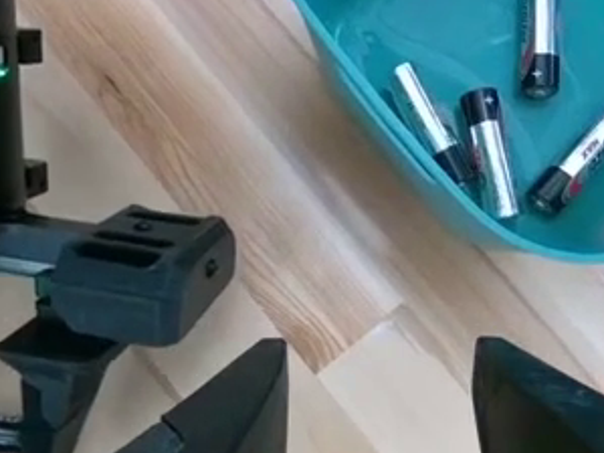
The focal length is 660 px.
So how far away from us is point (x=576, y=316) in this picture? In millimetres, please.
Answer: 239 millimeters
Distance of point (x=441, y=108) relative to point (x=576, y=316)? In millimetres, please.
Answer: 94 millimeters
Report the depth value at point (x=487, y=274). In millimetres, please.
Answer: 244 millimeters
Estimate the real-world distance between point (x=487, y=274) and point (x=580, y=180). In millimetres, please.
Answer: 48 millimeters
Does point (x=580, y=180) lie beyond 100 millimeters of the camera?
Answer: yes
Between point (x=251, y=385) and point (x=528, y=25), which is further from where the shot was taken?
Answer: point (x=528, y=25)
